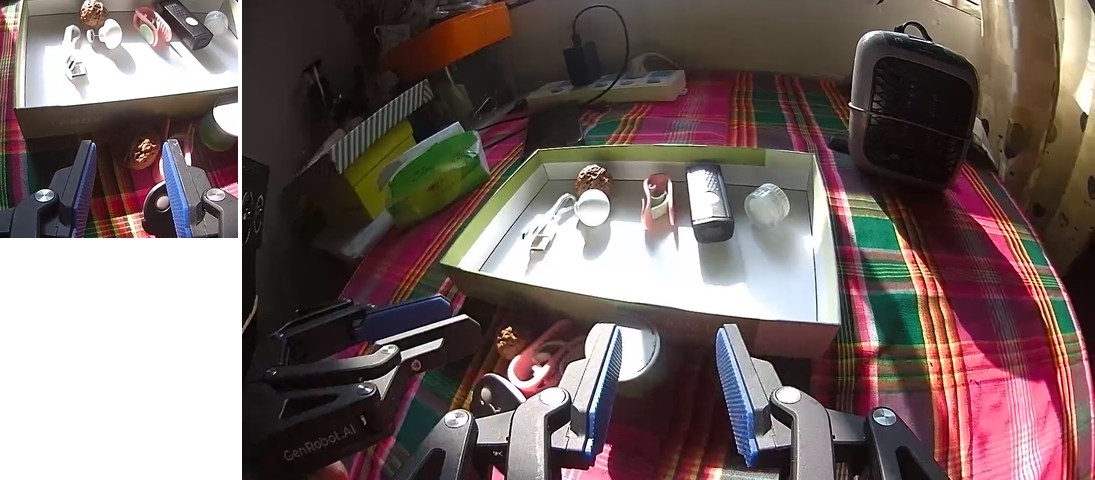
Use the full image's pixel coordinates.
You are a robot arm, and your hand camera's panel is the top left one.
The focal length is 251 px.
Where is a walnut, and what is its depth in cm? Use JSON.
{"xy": [93, 9], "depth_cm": 22.4}
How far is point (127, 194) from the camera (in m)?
0.150
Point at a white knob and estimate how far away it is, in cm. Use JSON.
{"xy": [111, 37], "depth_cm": 21.8}
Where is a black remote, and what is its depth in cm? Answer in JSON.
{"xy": [184, 18], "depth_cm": 24.9}
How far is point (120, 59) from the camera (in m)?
0.224
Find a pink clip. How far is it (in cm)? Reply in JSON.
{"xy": [154, 29], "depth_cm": 23.7}
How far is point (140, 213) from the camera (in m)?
0.143
